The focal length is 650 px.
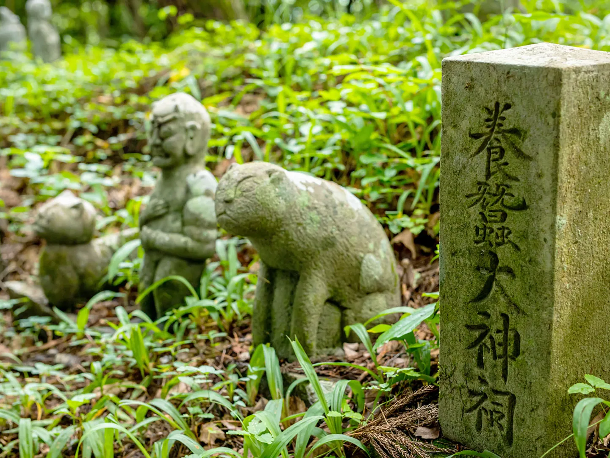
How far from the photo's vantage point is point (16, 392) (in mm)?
3451

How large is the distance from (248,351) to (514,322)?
1.71 metres

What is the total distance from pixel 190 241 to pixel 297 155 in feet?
3.36

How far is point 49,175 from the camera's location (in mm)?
6182

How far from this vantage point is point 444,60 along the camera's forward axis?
2.07 meters

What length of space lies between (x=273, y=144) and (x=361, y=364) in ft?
8.33

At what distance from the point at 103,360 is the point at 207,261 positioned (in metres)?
1.00

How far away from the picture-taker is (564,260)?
1.95m

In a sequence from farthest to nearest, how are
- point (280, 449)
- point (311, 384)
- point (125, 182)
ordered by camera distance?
point (125, 182)
point (311, 384)
point (280, 449)

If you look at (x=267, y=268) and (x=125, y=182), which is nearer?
(x=267, y=268)

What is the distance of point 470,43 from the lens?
14.9ft

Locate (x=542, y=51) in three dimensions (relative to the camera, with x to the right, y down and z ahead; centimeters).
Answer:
(74, -55, 201)

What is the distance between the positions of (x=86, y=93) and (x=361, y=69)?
3.65 metres

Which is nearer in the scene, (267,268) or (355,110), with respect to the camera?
(267,268)

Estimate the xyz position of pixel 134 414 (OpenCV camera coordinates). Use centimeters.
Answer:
(-85, 92, 322)

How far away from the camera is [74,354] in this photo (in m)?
4.00

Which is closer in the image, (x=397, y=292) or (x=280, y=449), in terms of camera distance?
(x=280, y=449)

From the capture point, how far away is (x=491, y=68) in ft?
6.40

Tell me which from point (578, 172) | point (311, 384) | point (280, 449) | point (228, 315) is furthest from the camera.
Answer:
point (228, 315)

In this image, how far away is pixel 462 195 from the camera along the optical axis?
2.11 m

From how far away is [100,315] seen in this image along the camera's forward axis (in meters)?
4.43

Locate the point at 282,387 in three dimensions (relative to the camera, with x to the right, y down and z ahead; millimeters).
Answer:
(-104, 738, 3012)

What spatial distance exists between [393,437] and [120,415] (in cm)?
147
